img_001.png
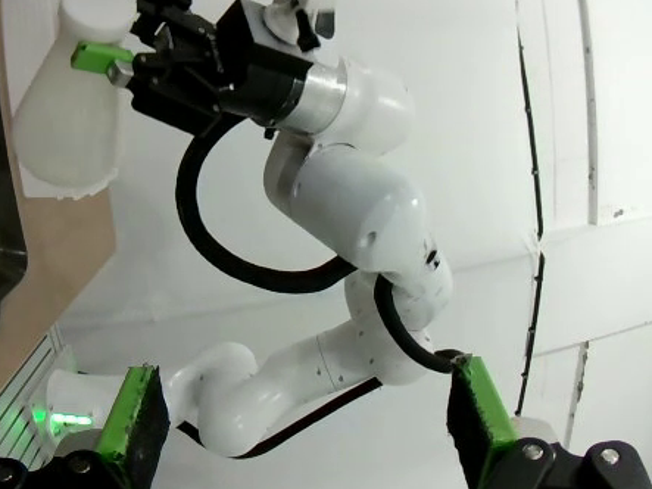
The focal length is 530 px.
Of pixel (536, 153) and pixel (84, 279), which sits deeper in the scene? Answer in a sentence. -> Pixel (536, 153) is the more distant one.
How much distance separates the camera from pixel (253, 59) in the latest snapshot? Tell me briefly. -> About 0.36 metres from the camera.
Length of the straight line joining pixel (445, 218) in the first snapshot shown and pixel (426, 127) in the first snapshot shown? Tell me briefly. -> About 0.28 metres, straight-line.
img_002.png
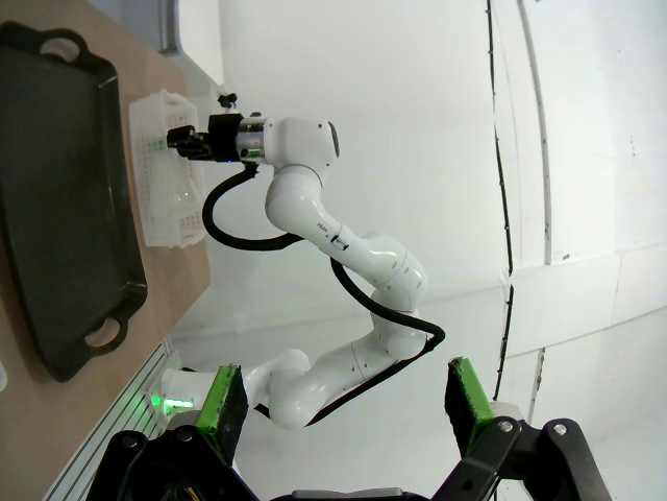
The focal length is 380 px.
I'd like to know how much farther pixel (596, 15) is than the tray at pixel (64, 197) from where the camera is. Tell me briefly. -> 0.87 metres more distance.
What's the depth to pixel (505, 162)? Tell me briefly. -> 1.44 metres or so.
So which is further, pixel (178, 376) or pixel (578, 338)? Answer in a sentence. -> Pixel (578, 338) is farther.
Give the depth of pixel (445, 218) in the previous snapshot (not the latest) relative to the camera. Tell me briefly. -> Estimated at 1.57 metres.
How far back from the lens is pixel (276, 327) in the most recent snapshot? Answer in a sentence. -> I'd estimate 1.63 metres.
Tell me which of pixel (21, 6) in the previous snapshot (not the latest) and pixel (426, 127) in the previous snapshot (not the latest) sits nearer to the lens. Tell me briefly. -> Closer: pixel (21, 6) in the previous snapshot (not the latest)
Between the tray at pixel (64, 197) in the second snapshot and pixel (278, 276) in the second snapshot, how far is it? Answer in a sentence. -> My estimate is 1.17 metres.
